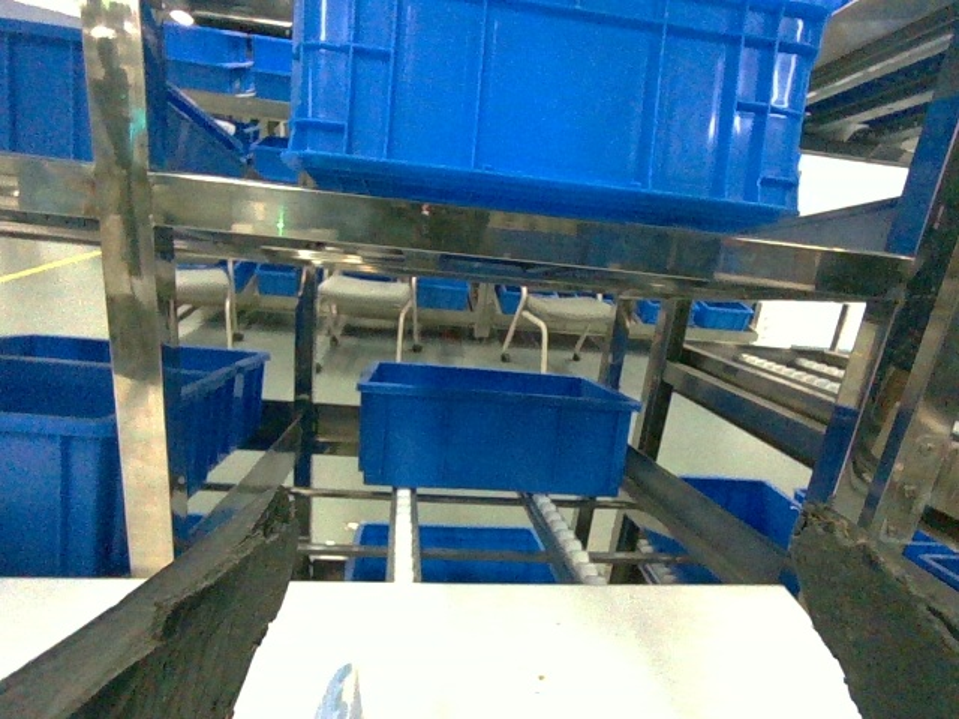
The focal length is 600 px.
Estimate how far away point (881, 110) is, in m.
1.02
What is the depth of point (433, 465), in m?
1.00
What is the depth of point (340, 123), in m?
0.43
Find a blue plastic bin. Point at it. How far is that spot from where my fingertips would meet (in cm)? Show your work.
Where the fingertips would meet: pixel (545, 508), depth ~ 10.1 cm
Blue plastic bin: pixel (460, 427), depth ~ 99.4 cm
Ahead = object depth - fingertip depth = 99.4 - 10.1 = 89.3 cm
Right of the fingertips ~ -6.1 cm
Down from the fingertips ~ 6.8 cm
Straight-line distance = sqrt(ahead**2 + right**2 + down**2) = sqrt(89.3**2 + (-6.1)**2 + 6.8**2) = 89.8 cm
